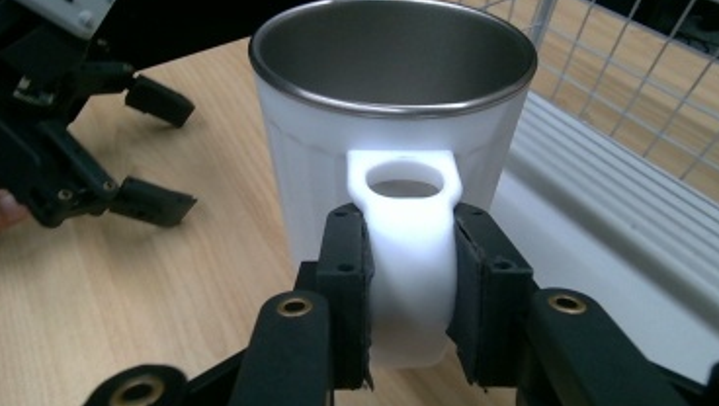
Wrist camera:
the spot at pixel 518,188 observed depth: 255mm.
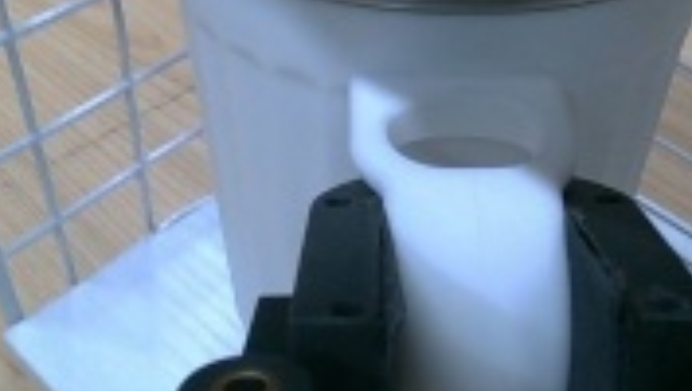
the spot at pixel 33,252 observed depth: 240mm.
